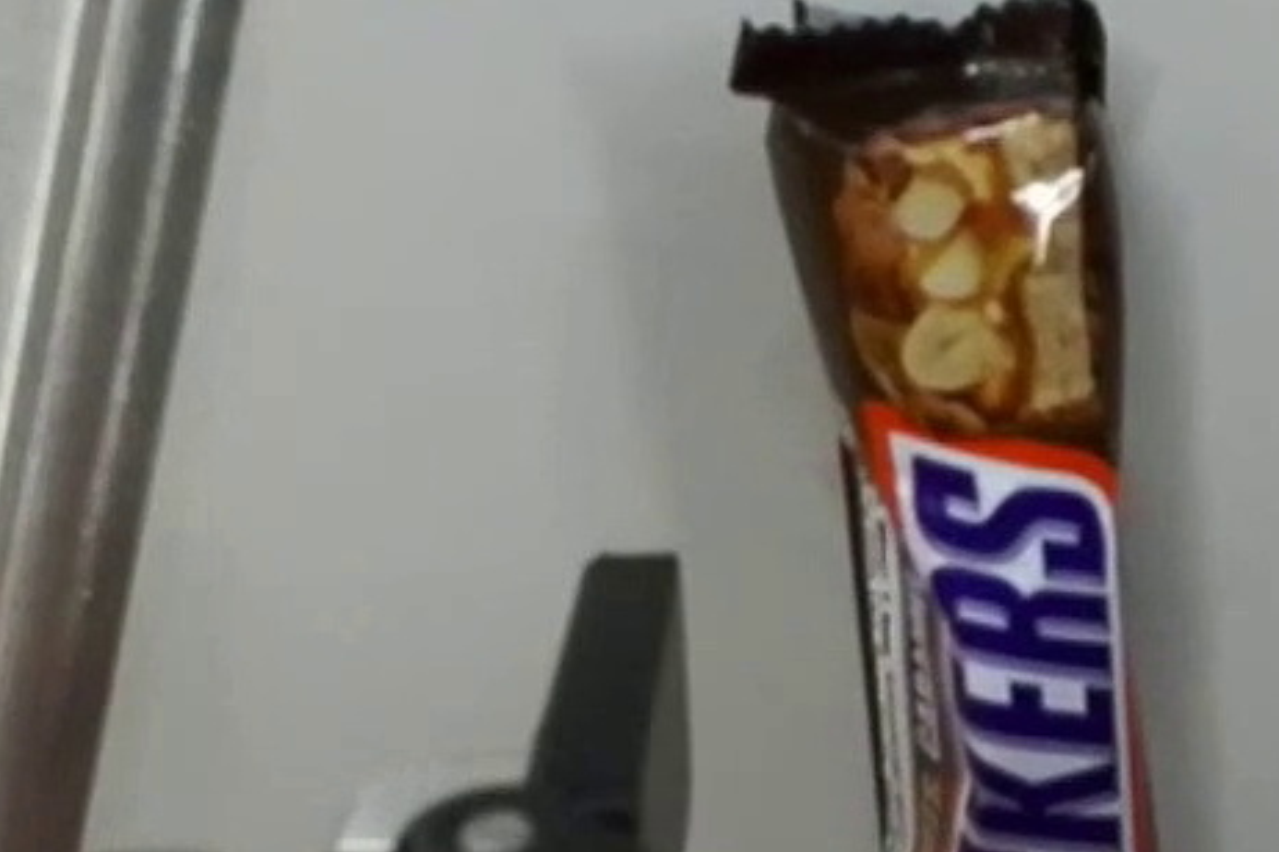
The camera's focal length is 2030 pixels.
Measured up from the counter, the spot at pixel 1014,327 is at 28 mm.
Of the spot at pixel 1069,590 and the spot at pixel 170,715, the spot at pixel 170,715 is lower.
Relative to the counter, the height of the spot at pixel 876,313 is 26 mm.
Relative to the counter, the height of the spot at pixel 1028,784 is 31 mm.
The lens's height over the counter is 202 mm.
